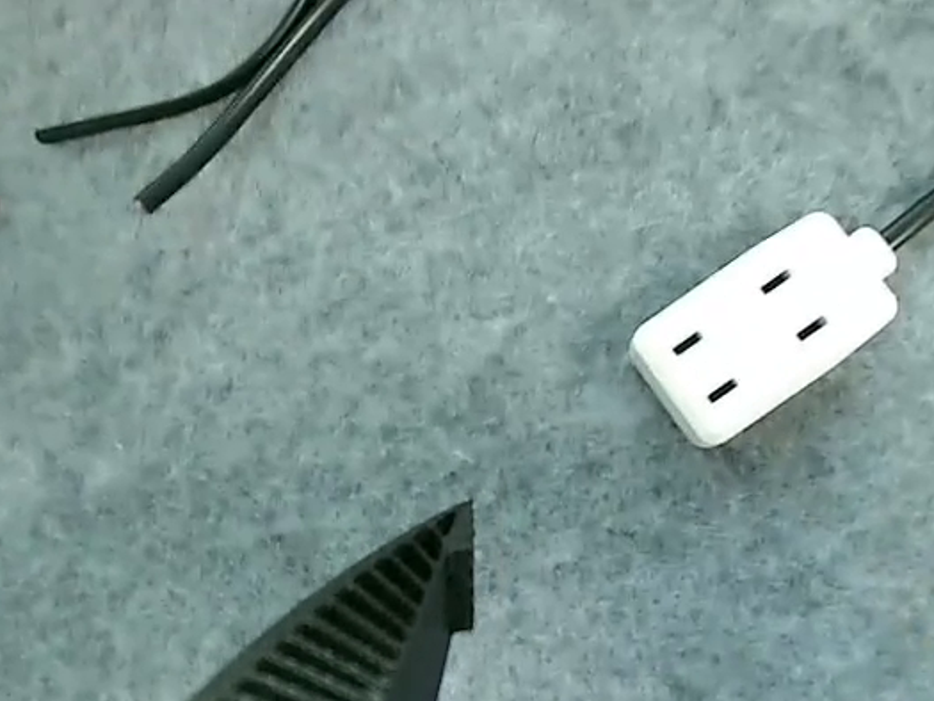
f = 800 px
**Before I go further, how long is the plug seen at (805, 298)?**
roughly 55 mm

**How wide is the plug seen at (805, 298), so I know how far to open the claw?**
roughly 29 mm

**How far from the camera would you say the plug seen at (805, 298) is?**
roughly 160 mm

